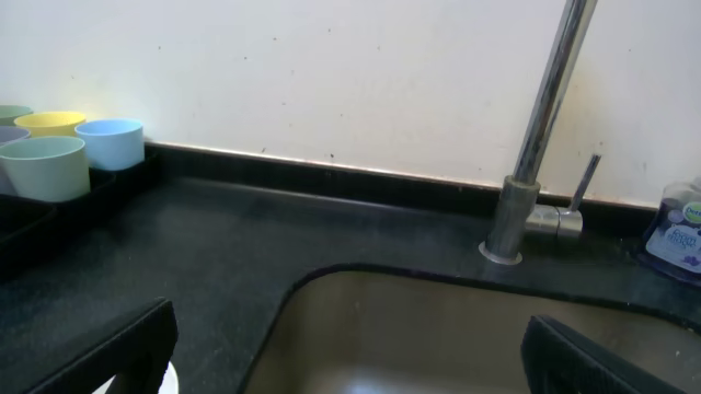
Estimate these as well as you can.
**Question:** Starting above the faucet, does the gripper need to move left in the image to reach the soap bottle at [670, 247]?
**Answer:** No.

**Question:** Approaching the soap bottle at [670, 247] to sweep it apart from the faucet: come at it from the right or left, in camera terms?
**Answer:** Left.

